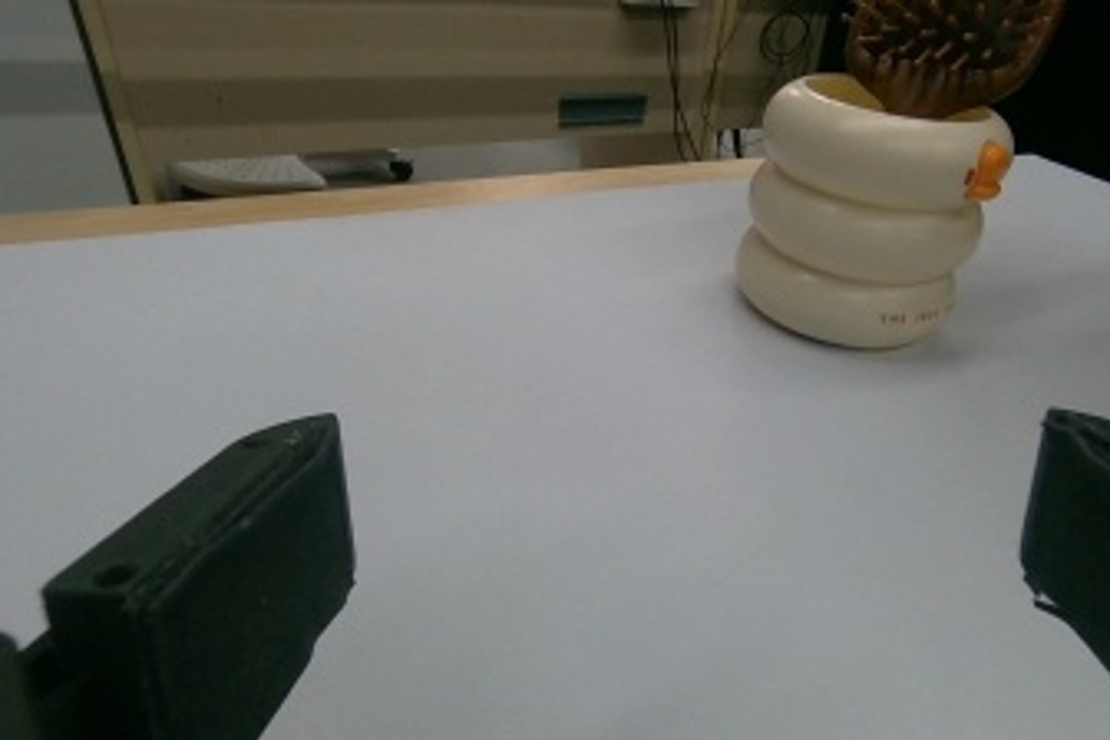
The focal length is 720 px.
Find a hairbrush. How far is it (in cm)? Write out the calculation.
Position in the image: (939, 54)
Endpoints: (847, 59), (1035, 59)
Size in the image = 1035 - 847 = 188 px
Actual size: about 7.2 cm
Depth = focal length * actual size / size in the image = 720 * 7.2 / 188 = 27.6 cm
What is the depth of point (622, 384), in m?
0.281
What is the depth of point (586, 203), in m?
0.441
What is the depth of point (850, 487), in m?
0.245
